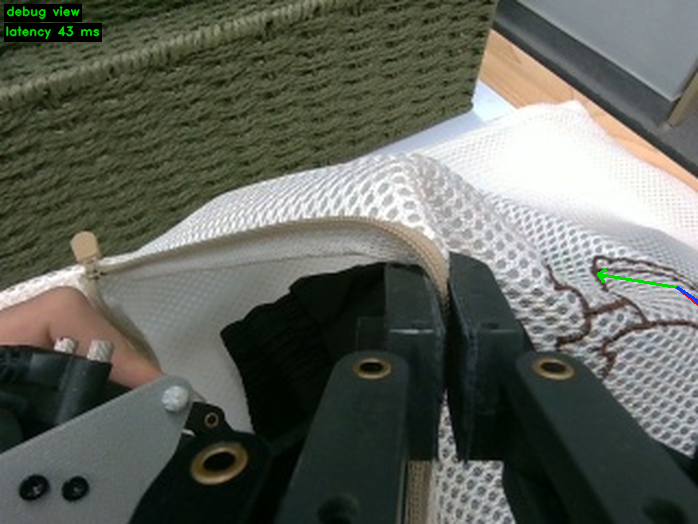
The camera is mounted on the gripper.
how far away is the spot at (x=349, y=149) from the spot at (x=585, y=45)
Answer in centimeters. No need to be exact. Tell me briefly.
Roughly 139 cm in a straight line.
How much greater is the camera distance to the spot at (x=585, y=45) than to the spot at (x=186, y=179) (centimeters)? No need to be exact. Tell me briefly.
109 cm more distance.
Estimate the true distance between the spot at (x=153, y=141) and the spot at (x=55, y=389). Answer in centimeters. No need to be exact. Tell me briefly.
Estimated: 16 cm.
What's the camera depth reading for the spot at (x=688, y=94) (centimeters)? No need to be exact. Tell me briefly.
119 cm, roughly.
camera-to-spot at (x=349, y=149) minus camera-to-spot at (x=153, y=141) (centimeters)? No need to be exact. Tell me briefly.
Around 8 cm, I think.
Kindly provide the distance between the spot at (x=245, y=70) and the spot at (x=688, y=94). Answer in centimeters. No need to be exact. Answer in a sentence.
They're about 139 cm apart.
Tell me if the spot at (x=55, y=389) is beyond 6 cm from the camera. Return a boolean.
true
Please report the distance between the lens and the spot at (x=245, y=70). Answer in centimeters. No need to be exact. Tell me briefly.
Depth: 25 cm.
